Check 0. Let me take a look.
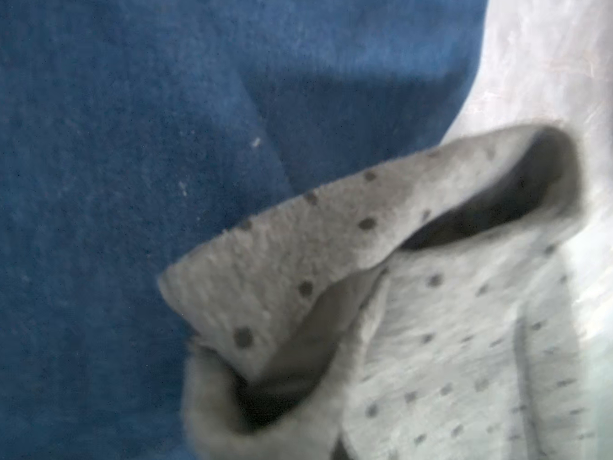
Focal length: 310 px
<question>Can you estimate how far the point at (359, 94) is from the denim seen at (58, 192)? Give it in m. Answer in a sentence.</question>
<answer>It comes to 0.097m.</answer>
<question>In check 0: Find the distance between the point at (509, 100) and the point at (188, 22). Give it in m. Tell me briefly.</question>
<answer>Roughly 0.180m in a straight line.</answer>
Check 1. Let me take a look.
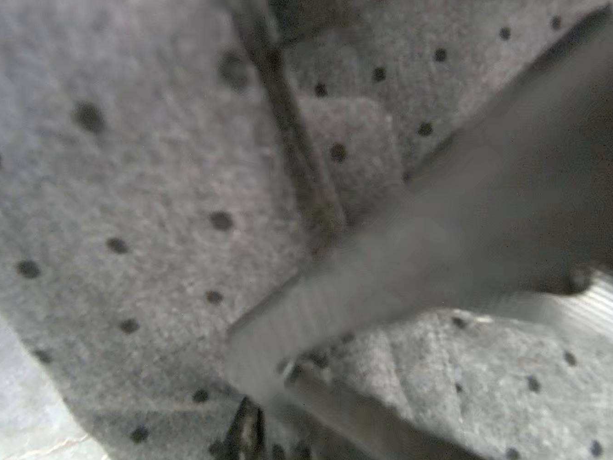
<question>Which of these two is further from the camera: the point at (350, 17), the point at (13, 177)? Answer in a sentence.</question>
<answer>The point at (350, 17) is deeper.</answer>
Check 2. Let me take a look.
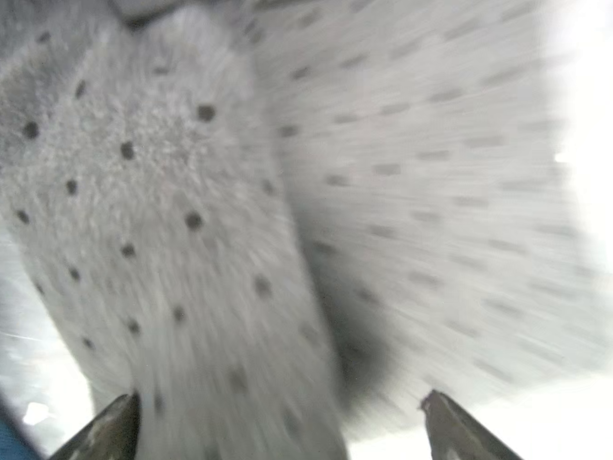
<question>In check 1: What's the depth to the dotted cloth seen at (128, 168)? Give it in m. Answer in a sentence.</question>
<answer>It's 0.052m away.</answer>
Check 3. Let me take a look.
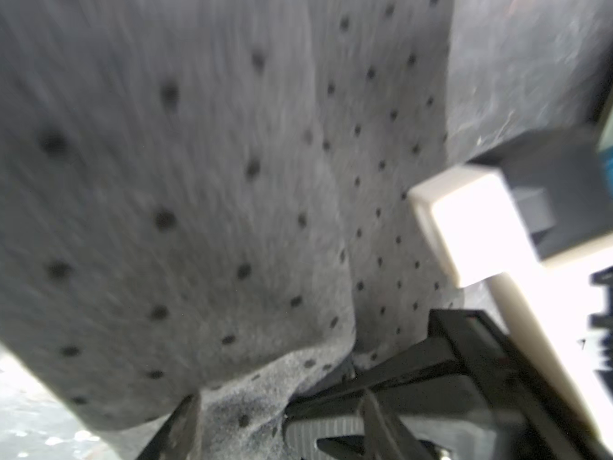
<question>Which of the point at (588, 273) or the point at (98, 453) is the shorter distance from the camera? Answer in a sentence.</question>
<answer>That's the point at (588, 273).</answer>
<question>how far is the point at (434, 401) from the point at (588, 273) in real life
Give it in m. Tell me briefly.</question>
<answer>Close to 0.061m.</answer>
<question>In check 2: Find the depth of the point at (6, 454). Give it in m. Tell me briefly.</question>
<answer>0.127m.</answer>
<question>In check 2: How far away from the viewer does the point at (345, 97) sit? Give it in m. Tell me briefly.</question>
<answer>Approximately 0.122m.</answer>
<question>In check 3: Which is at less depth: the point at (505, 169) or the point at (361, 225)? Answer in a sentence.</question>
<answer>That would be the point at (505, 169).</answer>
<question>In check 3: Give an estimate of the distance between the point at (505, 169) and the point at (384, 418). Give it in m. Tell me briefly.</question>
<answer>Approximately 0.073m.</answer>
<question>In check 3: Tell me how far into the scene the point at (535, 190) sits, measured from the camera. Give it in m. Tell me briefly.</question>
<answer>Around 0.092m.</answer>
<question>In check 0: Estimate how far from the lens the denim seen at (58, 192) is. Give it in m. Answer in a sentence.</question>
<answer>Its depth is about 0.075m.</answer>
